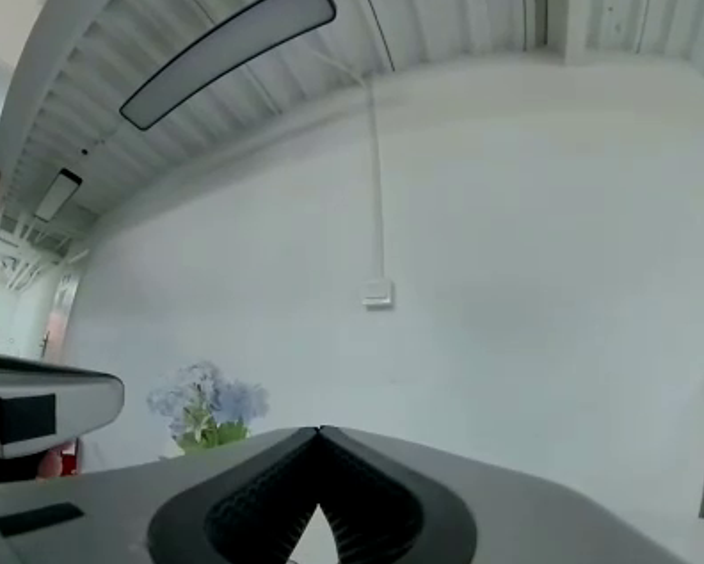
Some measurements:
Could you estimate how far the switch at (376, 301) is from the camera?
About 0.84 m.
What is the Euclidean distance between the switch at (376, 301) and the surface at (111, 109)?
About 2.17 m.
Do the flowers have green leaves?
Yes, they do.
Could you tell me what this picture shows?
It shows a room with a plain white wall and a ribbed white ceiling, seen past a gripper with grey and black jaws, with some flowers near the bottom left.
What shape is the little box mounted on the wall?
It looks roughly square.
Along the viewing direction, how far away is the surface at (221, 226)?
About 1.28 m.
